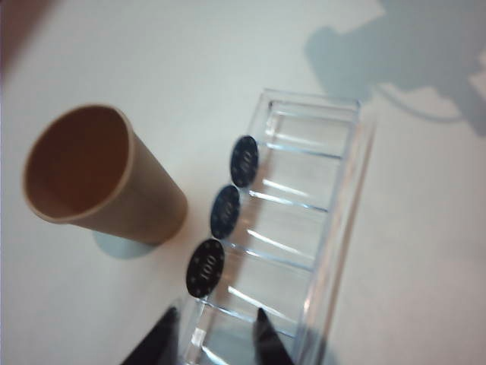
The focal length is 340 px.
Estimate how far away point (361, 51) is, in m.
0.291
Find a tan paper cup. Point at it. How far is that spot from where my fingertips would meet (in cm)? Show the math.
Where the fingertips would meet: at (215, 321), depth ≈ 9.5 cm
Tan paper cup: at (93, 178), depth ≈ 23.4 cm
Forward = object depth - fingertip depth = 23.4 - 9.5 = 13.9 cm
Right of the fingertips ≈ -9.6 cm
Down from the fingertips ≈ -4.1 cm
Total distance = √(forward² + right² + down²) = √(13.9² + (-9.6)² + (-4.1)²) = 17.4 cm
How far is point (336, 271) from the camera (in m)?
0.227
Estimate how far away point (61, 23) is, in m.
0.425
